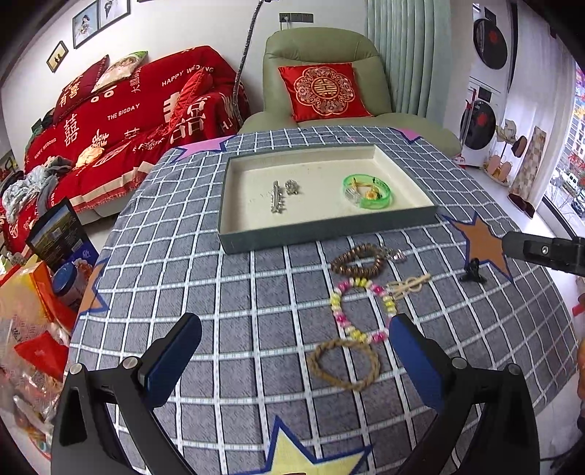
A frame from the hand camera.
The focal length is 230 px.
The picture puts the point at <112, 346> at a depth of 0.176m.
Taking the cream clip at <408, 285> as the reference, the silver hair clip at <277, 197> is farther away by 0.097m.
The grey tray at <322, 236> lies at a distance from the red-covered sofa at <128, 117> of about 1.738m.
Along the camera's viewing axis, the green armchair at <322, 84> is 0.910m out.
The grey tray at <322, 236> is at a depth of 0.264m.
